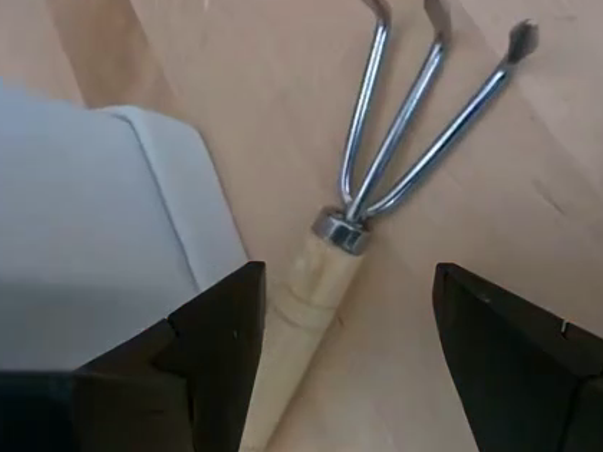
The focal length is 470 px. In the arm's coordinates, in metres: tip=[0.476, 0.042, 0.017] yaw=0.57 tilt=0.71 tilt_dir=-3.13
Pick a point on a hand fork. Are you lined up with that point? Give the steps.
Hand fork: at (340, 231)
Where the gripper would land if lowered vertically: (386, 272)
Error right in the picture ≈ -0.007 m
Error up in the picture ≈ 0.012 m
Picture right, in the arm's axes = (cos(yaw), sin(yaw)) = (cos(0.57), sin(0.57)) = (0.842, 0.540)
Picture up, in the arm's axes = (-sin(yaw), cos(yaw)) = (-0.540, 0.842)
Move = error right × picture right + error up × picture up = -0.007 × (0.842, 0.540) + 0.012 × (-0.540, 0.842) = (-0.012, 0.006) m
New position = tip + move = (0.476, 0.042) + (-0.012, 0.006) = (0.464, 0.048) m
Length of the move = √((-0.012)² + 0.006²) = 0.013 m
Lined up (within 0.02 m)? 0.013 < 0.02, so yes
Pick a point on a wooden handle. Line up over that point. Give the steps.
Wooden handle: at (302, 296)
Where the gripper would land if lowered vertically: (386, 272)
Error right in the picture ≈ -0.017 m
Error up in the picture ≈ -0.006 m
Picture right, in the arm's axes = (cos(yaw), sin(yaw)) = (cos(0.57), sin(0.57)) = (0.842, 0.540)
Picture up, in the arm's axes = (-sin(yaw), cos(yaw)) = (-0.540, 0.842)
Move = error right × picture right + error up × picture up = -0.017 × (0.842, 0.540) + (-0.006) × (-0.540, 0.842) = (-0.011, -0.014) m
New position = tip + move = (0.476, 0.042) + (-0.011, -0.014) = (0.465, 0.028) m
Length of the move = √((-0.011)² + (-0.014)²) = 0.018 m
Lined up before the move (within 0.02 m)? 0.018 < 0.02, so yes
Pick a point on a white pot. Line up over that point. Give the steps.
White pot: at (13, 226)
Where the gripper would land if lowered vertically: (386, 272)
Error right in the picture ≈ -0.051 m
Error up in the picture ≈ 0.014 m
Picture right, in the arm's axes = (cos(yaw), sin(yaw)) = (cos(0.57), sin(0.57)) = (0.842, 0.540)
Picture up, in the arm's axes = (-sin(yaw), cos(yaw)) = (-0.540, 0.842)
Move = error right × picture right + error up × picture up = -0.051 × (0.842, 0.540) + 0.014 × (-0.540, 0.842) = (-0.051, -0.016) m
New position = tip + move = (0.476, 0.042) + (-0.051, -0.016) = (0.425, 0.026) m
Length of the move = √((-0.051)² + (-0.016)²) = 0.053 m
Lined up before the move (within 0.02 m)? 0.053 ≥ 0.02, so no
